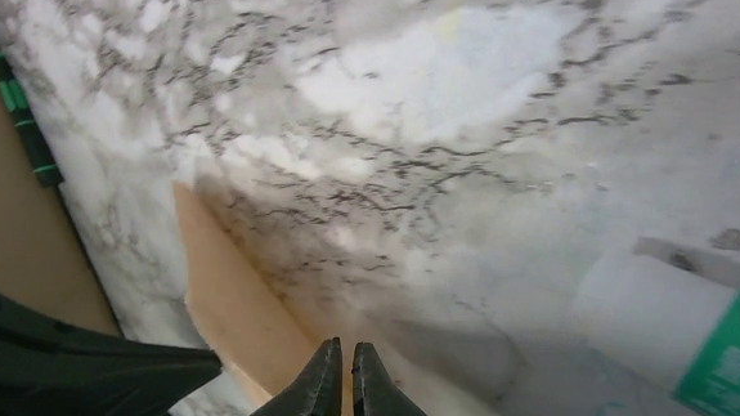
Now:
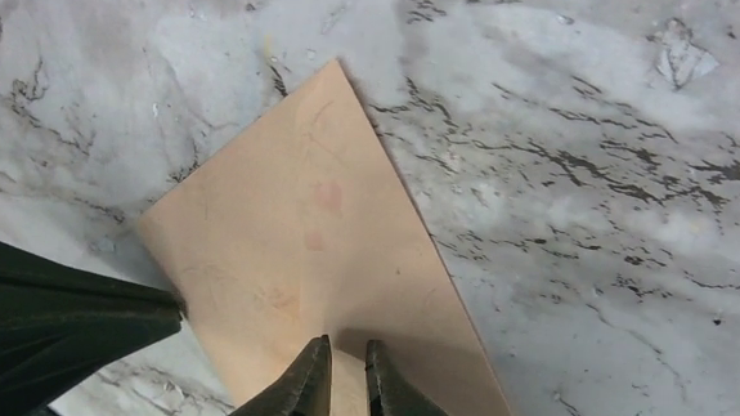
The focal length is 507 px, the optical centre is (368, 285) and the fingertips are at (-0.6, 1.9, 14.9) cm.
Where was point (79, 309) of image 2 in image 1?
[143, 365]
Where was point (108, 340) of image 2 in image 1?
[172, 384]
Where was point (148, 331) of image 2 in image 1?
[198, 376]
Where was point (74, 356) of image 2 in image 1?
[154, 396]
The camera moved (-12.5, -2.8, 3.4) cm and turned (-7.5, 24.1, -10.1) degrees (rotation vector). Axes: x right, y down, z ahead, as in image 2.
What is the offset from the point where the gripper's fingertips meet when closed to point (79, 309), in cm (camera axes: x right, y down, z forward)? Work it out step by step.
In image 1: (143, 365)
Lens distortion: small
Without the rotation = (143, 365) rotated by (7.5, -24.1, 10.1) degrees = (-201, 235)
Shift in x = -201 - 79 = -280 px
Pixels from centre = -201 - 368 = -569 px
Depth = (focal length × move right - pixels from centre × move ahead) / shift = (507 × (-12.5) - (-569) × 3.4) / (-280) = (-6337.5 - (-1934.6)) / (-280) = -4402.9 / (-280) = 15.7 cm
Right of the camera = (x - centre x) × depth / focal length = (79 - 368) × 15.7 / 507 = -8.9 cm
Down from the camera = (y - centre y) × depth / focal length = (309 - 285) × 15.7 / 507 = 0.7 cm
From the fingertips = (right, down, depth) - fingertips = (-8.9, 0.7, 15.7) - (-0.6, 1.9, 14.9) = (-8.3, -1.2, 0.8) cm
Is that point where the fingertips would close? no
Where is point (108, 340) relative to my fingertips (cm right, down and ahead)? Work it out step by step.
In image 1: (172, 384)
Lens distortion: small
Without the rotation = (172, 384) rotated by (7.5, -24.1, 10.1) degrees = (-151, 267)
Shift in x = -151 - 108 = -259 px
Pixels from centre = -151 - 368 = -519 px
Depth = (focal length × move right - pixels from centre × move ahead) / shift = (507 × (-12.5) - (-519) × 3.4) / (-259) = (-6337.5 - (-1764.6)) / (-259) = -4572.9 / (-259) = 17.7 cm
Right of the camera = (x - centre x) × depth / focal length = (108 - 368) × 17.7 / 507 = -9.1 cm
Down from the camera = (y - centre y) × depth / focal length = (340 - 285) × 17.7 / 507 = 1.9 cm
From the fingertips = (right, down, depth) - fingertips = (-9.1, 1.9, 17.7) - (-0.6, 1.9, 14.9) = (-8.5, 0.0, 2.8) cm
Is that point where the fingertips would close? no
